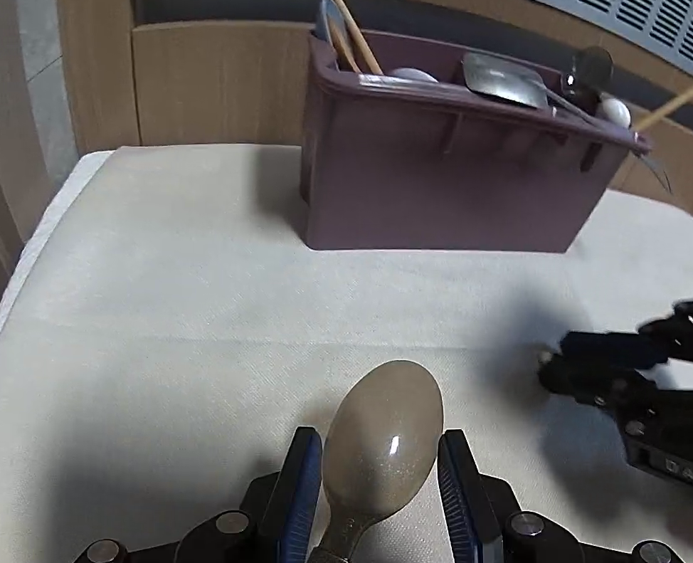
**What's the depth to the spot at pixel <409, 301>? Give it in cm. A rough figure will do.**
23 centimeters

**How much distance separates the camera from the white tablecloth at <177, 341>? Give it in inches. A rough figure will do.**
7 inches

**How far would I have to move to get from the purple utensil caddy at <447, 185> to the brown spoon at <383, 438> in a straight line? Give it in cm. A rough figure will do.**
14 centimeters

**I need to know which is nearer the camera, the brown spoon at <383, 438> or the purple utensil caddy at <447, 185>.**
the brown spoon

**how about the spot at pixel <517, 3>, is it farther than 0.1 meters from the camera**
yep

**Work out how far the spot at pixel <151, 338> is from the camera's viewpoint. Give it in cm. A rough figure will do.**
19 centimeters

